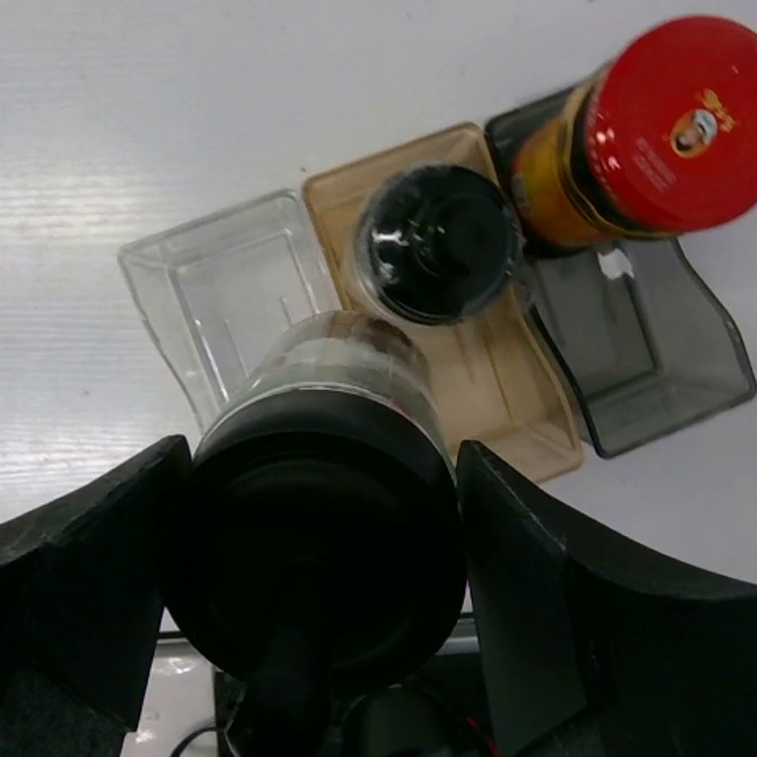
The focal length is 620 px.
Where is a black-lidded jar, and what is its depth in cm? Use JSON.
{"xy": [437, 243], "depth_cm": 19.4}
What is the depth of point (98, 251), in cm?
31.6
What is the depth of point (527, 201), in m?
0.267
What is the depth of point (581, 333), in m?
0.336
